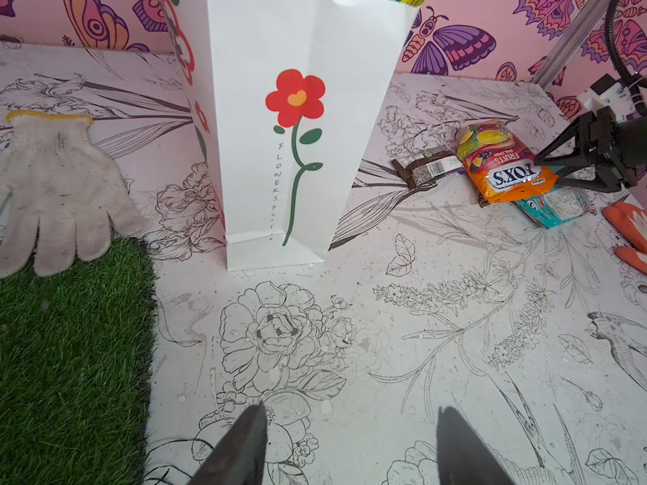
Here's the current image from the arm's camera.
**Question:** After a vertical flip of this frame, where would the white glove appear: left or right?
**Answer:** Left.

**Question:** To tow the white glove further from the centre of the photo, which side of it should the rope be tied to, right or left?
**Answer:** Left.

